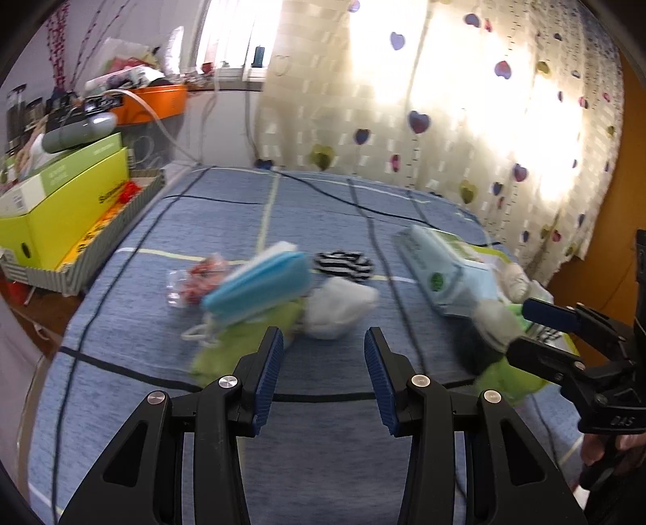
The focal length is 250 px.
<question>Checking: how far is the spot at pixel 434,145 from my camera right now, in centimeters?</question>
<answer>approximately 55.6 cm</answer>
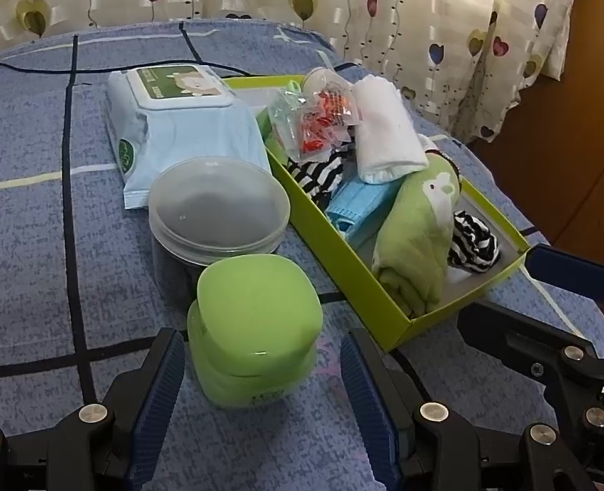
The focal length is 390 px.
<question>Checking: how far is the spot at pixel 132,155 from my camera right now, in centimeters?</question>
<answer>approximately 22.5 cm</answer>
